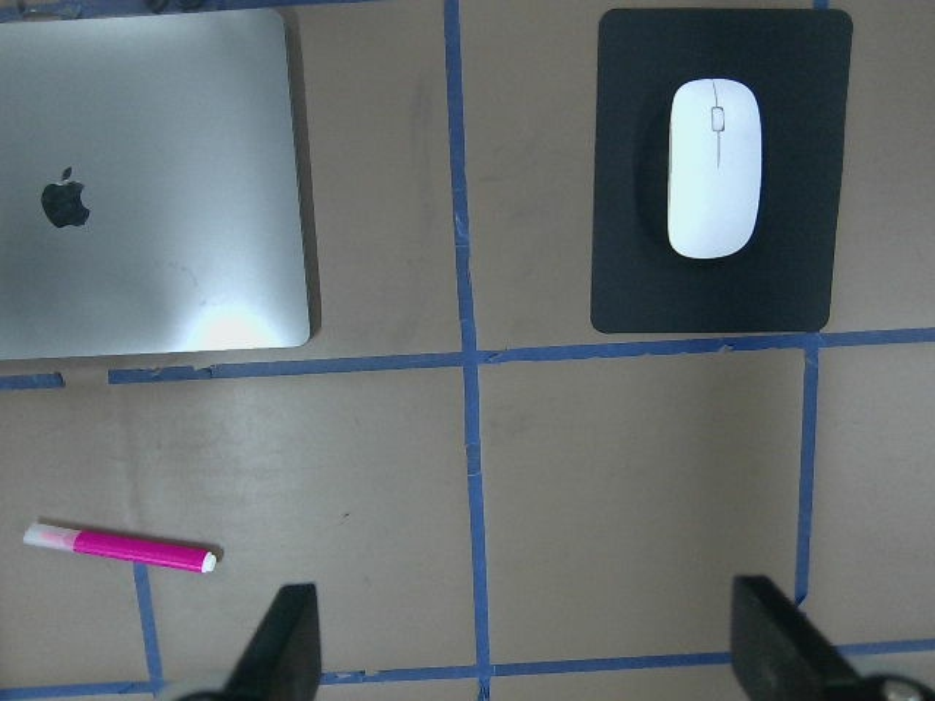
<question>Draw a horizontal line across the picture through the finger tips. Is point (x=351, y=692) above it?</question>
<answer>no</answer>
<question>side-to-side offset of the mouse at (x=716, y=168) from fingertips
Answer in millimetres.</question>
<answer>right: 141</answer>
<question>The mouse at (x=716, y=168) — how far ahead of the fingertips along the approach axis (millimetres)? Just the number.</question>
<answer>286</answer>
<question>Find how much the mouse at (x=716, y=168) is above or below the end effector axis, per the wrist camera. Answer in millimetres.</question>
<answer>up: 145</answer>
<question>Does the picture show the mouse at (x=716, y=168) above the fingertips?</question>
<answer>yes</answer>
